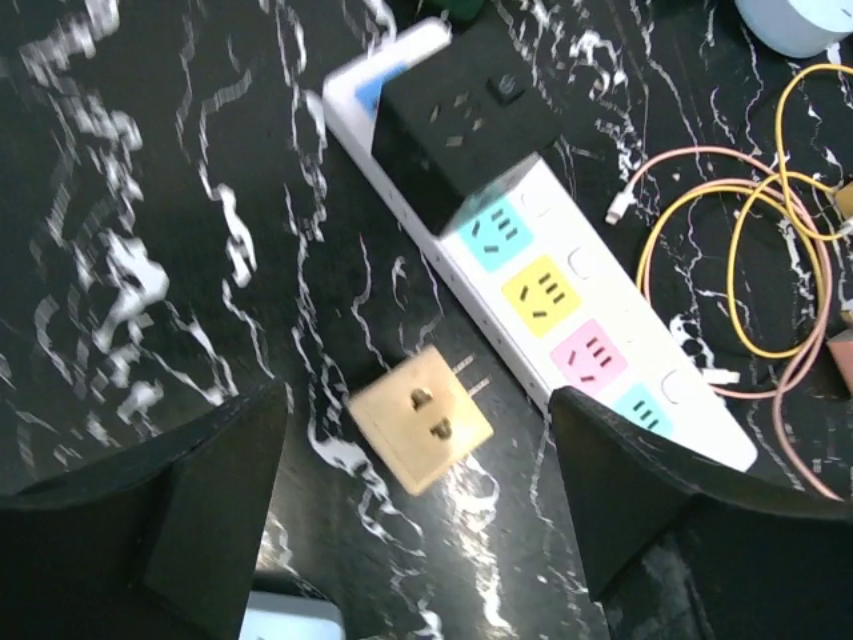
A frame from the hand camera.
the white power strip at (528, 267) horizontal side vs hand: right
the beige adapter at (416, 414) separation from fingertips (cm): 7
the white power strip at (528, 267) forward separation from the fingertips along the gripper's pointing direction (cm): 12
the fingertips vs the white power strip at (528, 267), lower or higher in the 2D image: lower
